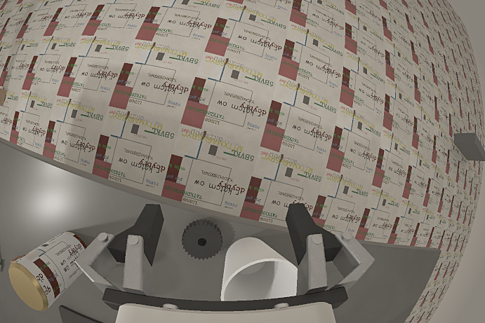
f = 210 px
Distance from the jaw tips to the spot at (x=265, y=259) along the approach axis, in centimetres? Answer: 3.0 centimetres ahead.
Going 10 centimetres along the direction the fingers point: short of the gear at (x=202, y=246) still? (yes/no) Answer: No
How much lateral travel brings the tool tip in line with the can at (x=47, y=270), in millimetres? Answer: For the can at (x=47, y=270): 195 millimetres to the left.
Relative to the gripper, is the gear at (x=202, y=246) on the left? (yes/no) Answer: Yes
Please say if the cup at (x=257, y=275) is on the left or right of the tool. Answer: I'm going with right.
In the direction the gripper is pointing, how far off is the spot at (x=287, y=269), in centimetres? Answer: Around 3.8 centimetres to go.
